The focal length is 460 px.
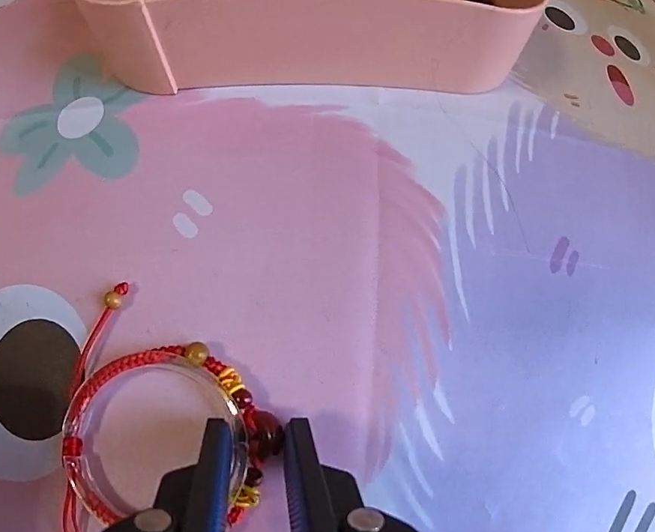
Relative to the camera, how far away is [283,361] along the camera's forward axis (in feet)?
0.436

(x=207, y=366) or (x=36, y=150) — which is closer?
(x=207, y=366)

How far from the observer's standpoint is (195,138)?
0.511 ft

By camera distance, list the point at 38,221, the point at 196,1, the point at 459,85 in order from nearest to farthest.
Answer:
the point at 196,1 → the point at 38,221 → the point at 459,85

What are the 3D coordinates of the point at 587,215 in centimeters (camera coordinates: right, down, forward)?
(10.1, -2.1, 15.6)

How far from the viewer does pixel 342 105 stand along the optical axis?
0.163 m

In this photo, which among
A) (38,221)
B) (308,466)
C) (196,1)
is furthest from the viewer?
(38,221)

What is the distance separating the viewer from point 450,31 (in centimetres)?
13.7

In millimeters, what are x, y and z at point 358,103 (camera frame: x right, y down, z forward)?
(13, -60, 164)

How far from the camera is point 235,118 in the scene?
0.523 feet

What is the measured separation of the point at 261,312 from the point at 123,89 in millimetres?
109

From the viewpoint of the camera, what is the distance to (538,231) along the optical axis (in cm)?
15.2

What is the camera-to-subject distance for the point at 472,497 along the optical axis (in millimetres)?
123

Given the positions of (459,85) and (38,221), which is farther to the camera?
(459,85)

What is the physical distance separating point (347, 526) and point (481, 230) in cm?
10.8

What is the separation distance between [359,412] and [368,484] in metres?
0.022

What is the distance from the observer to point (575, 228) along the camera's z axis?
0.154 meters

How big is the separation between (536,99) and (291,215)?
11.8 cm

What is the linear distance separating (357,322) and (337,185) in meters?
0.046

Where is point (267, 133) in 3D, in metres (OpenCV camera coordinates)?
(-0.020, -0.048, 0.158)

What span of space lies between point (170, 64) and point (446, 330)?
13.1cm

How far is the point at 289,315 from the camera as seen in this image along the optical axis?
0.137m
